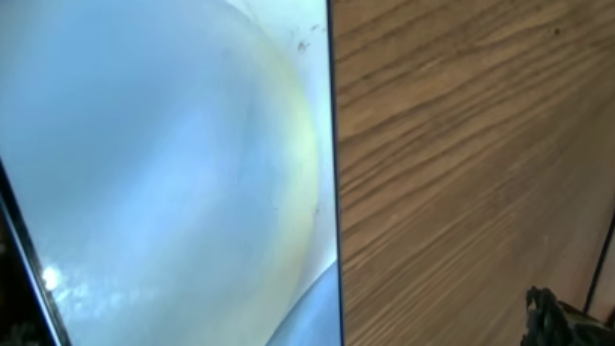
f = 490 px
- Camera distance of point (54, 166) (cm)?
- ~7.7 cm
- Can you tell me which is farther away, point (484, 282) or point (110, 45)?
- point (484, 282)
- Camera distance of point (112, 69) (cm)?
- ~7.8 cm
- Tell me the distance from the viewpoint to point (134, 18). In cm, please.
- ~7.8 cm
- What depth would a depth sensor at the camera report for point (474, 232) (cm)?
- ~21.8 cm
